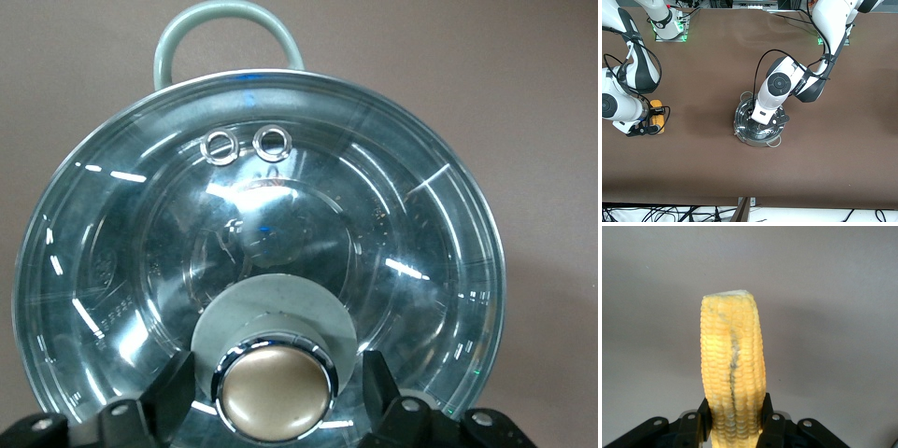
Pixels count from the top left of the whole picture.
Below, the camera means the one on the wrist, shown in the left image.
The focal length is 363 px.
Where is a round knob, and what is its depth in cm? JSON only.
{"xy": [274, 388], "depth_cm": 12.9}
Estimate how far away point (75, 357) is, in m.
0.193
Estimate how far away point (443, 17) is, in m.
0.288
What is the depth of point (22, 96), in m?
0.271
